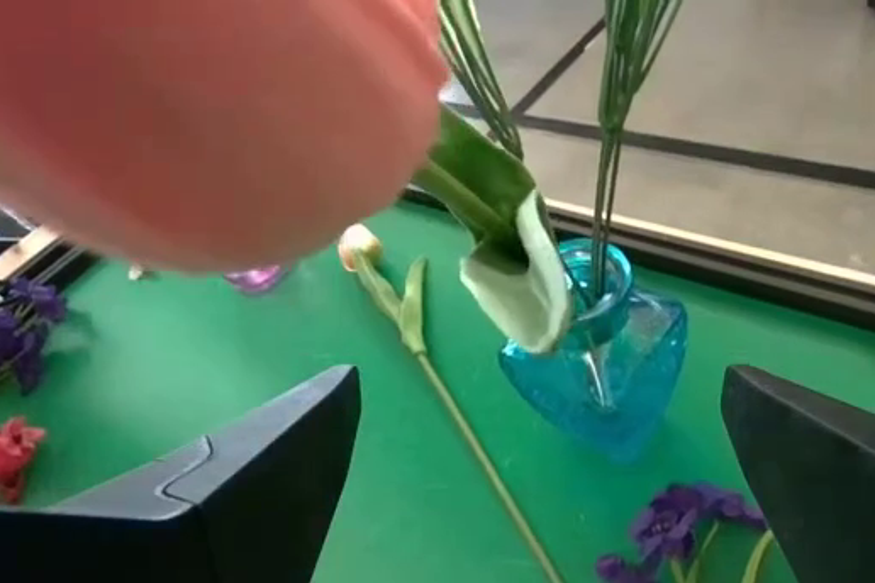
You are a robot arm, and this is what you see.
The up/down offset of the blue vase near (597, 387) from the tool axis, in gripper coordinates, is 58 millimeters down.
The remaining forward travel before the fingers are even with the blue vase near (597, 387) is 106 millimeters.
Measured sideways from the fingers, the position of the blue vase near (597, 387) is 29 millimeters right.
